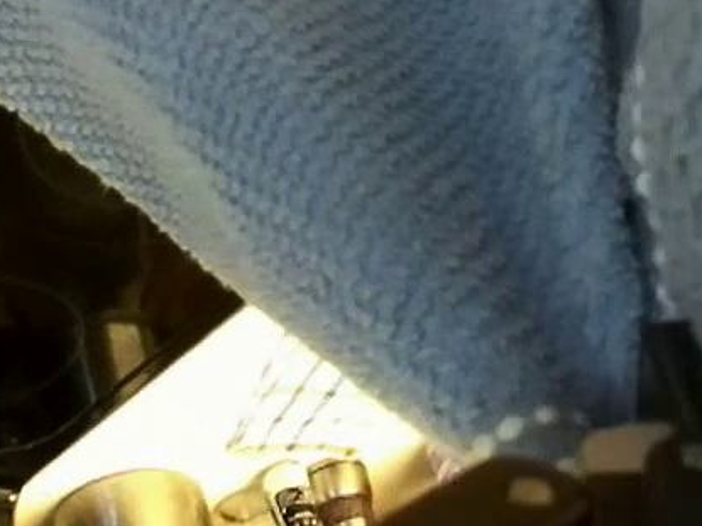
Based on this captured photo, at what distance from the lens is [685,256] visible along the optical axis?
137 mm

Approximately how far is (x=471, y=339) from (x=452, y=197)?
0.057ft

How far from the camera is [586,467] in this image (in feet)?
0.43

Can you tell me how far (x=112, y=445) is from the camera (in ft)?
3.25

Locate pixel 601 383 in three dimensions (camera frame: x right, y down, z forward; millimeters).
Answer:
(30, 15, 147)

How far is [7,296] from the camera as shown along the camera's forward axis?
0.99 m

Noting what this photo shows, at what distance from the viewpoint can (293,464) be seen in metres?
1.08

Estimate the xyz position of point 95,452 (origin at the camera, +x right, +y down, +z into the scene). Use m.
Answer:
(-0.196, 0.148, 0.994)

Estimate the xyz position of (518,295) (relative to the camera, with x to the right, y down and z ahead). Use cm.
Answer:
(2.0, 0.4, 14.9)

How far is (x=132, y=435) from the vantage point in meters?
0.99

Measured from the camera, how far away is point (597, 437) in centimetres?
13.8

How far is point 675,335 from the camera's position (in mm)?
141

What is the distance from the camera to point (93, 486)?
1010 mm
